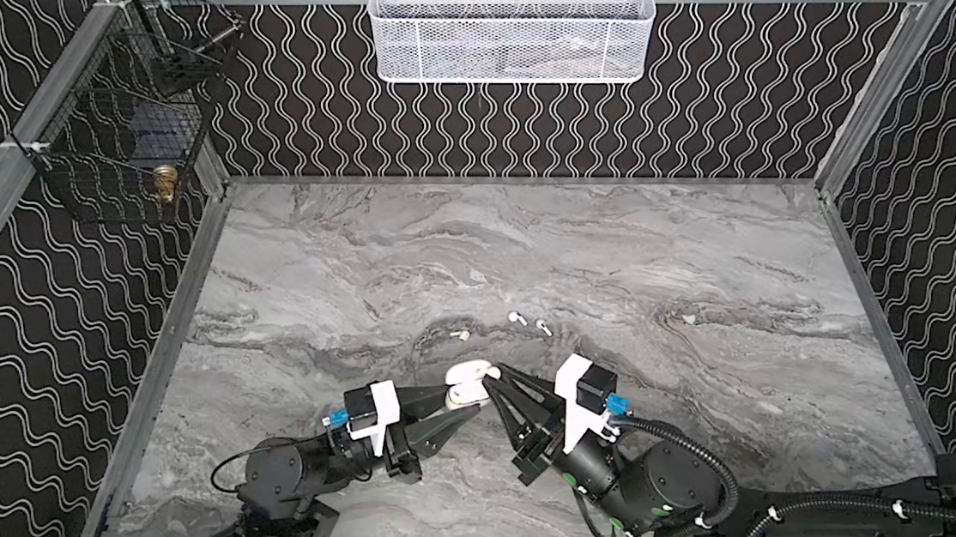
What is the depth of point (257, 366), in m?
0.986
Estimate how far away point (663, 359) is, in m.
0.994
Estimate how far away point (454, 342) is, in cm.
101.0
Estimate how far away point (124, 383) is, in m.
0.986
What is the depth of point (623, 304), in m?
1.057
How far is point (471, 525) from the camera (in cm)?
84.0
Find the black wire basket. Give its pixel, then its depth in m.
(132, 117), 0.927 m
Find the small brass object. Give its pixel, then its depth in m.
(165, 173), 0.836 m
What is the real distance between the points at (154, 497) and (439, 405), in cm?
46.1
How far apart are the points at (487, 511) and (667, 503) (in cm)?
38.6
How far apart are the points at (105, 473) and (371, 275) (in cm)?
47.9
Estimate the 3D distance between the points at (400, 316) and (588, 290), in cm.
31.5
